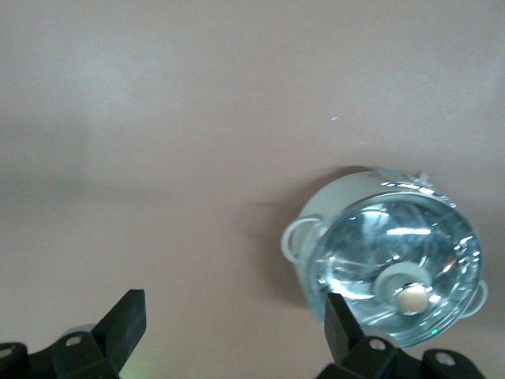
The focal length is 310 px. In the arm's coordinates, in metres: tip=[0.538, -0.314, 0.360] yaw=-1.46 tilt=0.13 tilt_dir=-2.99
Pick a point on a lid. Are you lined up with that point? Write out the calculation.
Lid: pixel (400, 254)
Spot straight below the gripper: (247, 183)
Error right in the picture ≈ 0.246 m
Error up in the picture ≈ -0.112 m
Picture right, in the arm's axes = (cos(yaw), sin(yaw)) = (cos(-1.46), sin(-1.46)) = (0.111, -0.994)
Picture up, in the arm's axes = (-sin(yaw), cos(yaw)) = (0.994, 0.111)
Move = error right × picture right + error up × picture up = 0.246 × (0.111, -0.994) + (-0.112) × (0.994, 0.111) = (-0.084, -0.257) m
Goal = tip + move = (0.538, -0.314) + (-0.084, -0.257) = (0.454, -0.571) m
Distance to move = √((-0.084)² + (-0.257)²) = 0.270 m
Lined up (within 0.02 m)? 0.270 ≥ 0.02, so no
